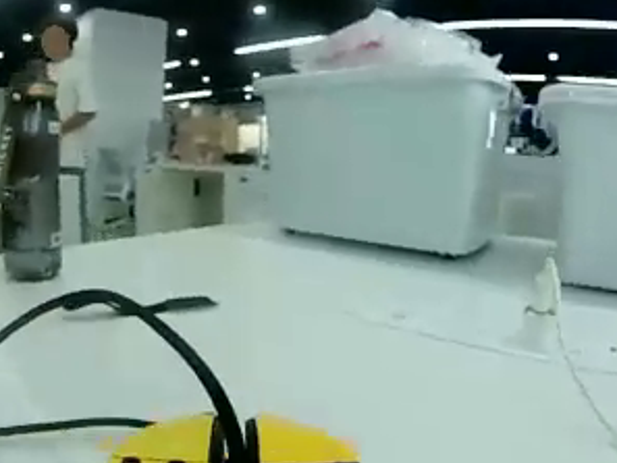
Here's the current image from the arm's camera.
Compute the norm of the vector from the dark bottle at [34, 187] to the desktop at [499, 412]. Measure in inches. Approx. 18.6 inches
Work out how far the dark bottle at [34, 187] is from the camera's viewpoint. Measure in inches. Approx. 15.9 inches
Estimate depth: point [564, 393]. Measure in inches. Approx. 10.0 inches
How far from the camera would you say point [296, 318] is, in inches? Approx. 15.4 inches
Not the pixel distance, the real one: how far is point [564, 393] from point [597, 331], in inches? Approx. 5.7 inches
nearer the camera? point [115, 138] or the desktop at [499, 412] The desktop at [499, 412]
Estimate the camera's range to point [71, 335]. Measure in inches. Approx. 12.1 inches
